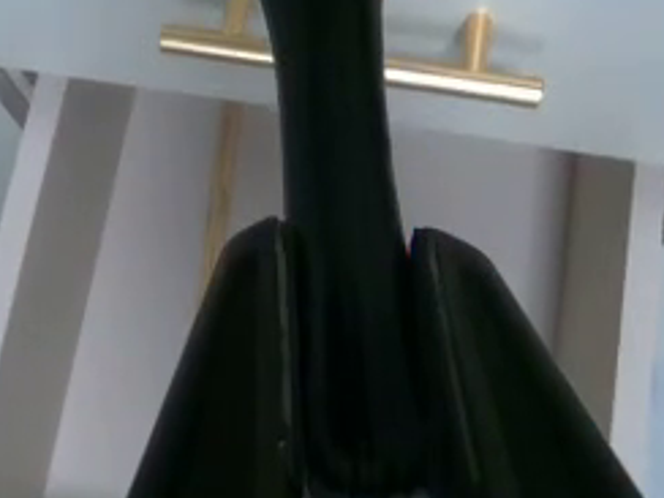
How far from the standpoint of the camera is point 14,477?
515mm

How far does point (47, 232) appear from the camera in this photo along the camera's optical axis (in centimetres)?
51.4

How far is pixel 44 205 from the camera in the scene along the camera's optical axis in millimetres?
502

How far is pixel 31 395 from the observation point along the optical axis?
522 mm

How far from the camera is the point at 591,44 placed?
0.38 meters

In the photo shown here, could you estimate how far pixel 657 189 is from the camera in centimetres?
53.7

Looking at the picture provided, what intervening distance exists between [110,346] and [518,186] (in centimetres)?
32.2

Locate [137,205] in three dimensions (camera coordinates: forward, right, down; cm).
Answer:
(63.6, -14.1, -3.1)

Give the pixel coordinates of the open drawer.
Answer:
(134, 417)

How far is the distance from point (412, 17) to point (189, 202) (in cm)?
31.3

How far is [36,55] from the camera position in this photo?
430 mm

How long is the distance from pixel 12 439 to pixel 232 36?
275mm

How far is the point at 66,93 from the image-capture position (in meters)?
0.51

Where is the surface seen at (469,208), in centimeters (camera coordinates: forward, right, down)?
(67.3, 10.1, -3.0)

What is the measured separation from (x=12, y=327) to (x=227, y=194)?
0.21m
